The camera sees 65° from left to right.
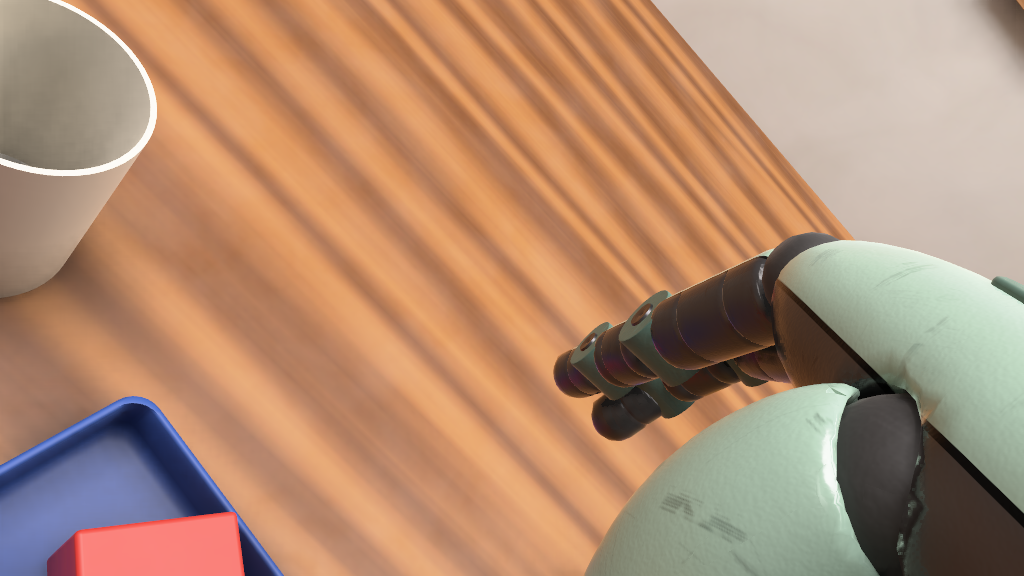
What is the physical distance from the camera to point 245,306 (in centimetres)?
35.7

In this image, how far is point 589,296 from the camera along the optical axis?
0.52 metres

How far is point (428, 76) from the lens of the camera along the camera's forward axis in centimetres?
52.1

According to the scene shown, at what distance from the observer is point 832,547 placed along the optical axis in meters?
0.07

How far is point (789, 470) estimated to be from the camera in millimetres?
73

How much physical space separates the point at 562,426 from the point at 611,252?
157mm

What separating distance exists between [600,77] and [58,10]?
1.559 feet

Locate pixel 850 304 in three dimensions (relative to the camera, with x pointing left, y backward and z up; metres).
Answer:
(-0.038, -0.090, -0.002)

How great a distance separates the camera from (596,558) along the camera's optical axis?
90 mm

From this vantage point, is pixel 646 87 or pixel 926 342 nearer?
pixel 926 342

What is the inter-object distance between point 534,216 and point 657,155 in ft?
0.64

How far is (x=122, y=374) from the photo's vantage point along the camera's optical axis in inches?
12.15

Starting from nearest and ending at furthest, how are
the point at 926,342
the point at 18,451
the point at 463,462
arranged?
the point at 926,342
the point at 18,451
the point at 463,462

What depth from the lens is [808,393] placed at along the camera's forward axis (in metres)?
0.08

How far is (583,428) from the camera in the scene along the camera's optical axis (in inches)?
18.09

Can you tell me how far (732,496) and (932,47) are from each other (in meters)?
2.15

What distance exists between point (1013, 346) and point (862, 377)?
0.01 meters

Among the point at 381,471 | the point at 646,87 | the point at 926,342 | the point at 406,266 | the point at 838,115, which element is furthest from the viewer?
the point at 838,115

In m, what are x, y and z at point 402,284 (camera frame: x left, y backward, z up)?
(0.058, -0.422, 0.002)

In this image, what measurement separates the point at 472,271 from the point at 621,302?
0.415ft

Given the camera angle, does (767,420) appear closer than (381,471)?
Yes

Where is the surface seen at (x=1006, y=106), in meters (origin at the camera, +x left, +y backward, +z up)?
(-1.172, -1.902, 0.430)

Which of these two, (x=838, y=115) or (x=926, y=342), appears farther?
(x=838, y=115)
